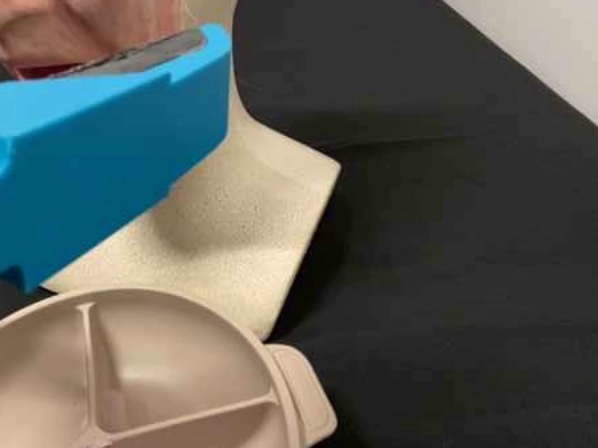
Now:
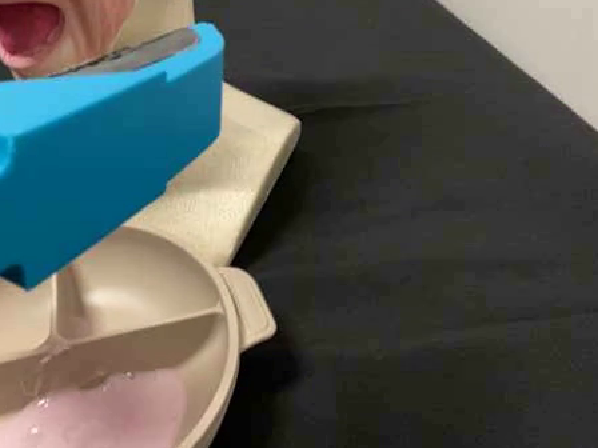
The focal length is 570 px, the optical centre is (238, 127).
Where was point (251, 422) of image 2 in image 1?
out of view
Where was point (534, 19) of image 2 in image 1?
[581, 48]
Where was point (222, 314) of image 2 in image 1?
[277, 404]
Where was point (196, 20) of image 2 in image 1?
hidden
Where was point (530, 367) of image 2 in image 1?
out of view
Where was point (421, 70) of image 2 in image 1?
[459, 99]
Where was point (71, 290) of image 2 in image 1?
[106, 363]
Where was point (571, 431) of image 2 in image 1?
out of view
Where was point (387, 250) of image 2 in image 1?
[443, 312]
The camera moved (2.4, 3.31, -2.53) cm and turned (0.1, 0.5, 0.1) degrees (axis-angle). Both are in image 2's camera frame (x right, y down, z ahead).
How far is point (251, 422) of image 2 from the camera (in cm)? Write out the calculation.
In image 1: out of view, so can't triangulate
Estimated depth ≈ 28.5 cm
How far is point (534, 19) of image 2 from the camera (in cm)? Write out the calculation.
In image 1: (581, 48)
Lens distortion: too large to triangulate
Estimated depth ≈ 56.7 cm
